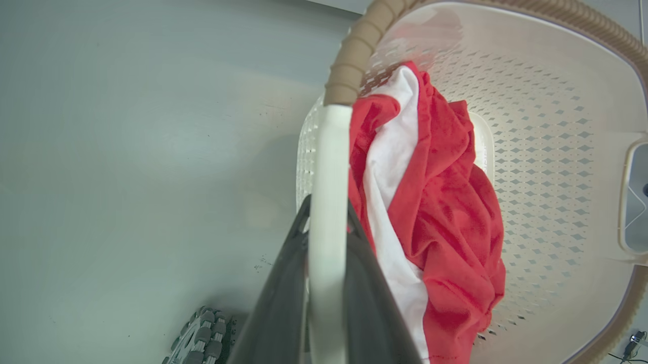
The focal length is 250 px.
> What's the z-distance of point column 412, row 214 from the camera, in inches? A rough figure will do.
6 in.
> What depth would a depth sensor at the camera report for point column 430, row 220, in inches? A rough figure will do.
6 in.
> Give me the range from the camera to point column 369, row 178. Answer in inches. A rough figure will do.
6 in.
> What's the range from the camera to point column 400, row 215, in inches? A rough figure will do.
6 in.
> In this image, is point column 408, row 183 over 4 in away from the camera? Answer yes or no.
Yes.
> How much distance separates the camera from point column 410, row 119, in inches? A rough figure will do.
6 in.
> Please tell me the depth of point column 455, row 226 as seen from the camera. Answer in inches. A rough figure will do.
6 in.
